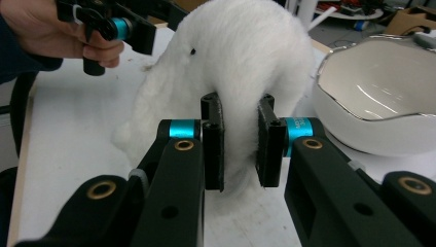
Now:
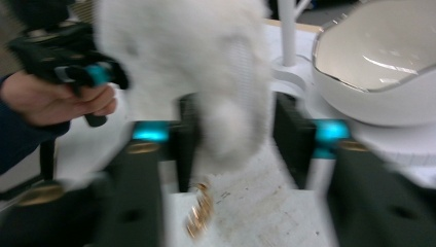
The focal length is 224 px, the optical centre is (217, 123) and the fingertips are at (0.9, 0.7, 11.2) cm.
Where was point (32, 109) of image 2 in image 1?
[28, 34]
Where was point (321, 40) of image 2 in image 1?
[328, 60]
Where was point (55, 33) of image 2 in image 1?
out of view
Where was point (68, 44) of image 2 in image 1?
out of view
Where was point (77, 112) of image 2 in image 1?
[76, 54]
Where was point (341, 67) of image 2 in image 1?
[337, 90]
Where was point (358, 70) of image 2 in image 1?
[350, 96]
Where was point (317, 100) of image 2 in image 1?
[306, 111]
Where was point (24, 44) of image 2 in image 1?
out of view
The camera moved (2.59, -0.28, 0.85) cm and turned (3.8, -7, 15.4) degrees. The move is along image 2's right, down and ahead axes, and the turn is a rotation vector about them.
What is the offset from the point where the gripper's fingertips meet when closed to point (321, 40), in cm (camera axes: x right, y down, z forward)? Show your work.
Same point in image 1: (328, 60)
Lens distortion: small
With the camera's turn undone = (328, 60) rotated by (-3.8, 7, -15.4) degrees = (341, 40)
Shift in x = 341 − 321 = 20 px
Pixels from centre = 341 − 217 = 124 px
Depth = (focal length × move right − pixels from centre × move ahead) ÷ shift = (224 × 2.59 − 124 × 0.85) ÷ 20 = (580.16 − 105.4) ÷ 20 = 474.76 ÷ 20 = 23.7 cm
Right of the camera = (x − centre x) × depth ÷ focal length = (321 − 217) × 23.7 ÷ 224 = 11.0 cm
Down from the camera = (y − centre y) × depth ÷ focal length = (40 − 123) × 23.7 ÷ 224 = -8.8 cm
From the fingertips = (right, down, depth) − fingertips = (11.0, -8.8, 23.7) − (0.9, 0.7, 11.2) = (10.1, -9.5, 12.5) cm
Would the fingertips close on that exact spot? no
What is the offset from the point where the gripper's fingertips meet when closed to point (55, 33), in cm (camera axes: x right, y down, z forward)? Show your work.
Same point in image 1: out of view, so can't triangulate
Depth by eye ≈ 21.4 cm
Right of the camera ≈ -15.7 cm
Down from the camera ≈ -8.7 cm
From the fingertips = (right, down, depth) − fingertips = (-15.7, -8.7, 21.4) − (0.9, 0.7, 11.2) = (-16.6, -9.4, 10.2) cm
Would the fingertips close on that exact spot? no
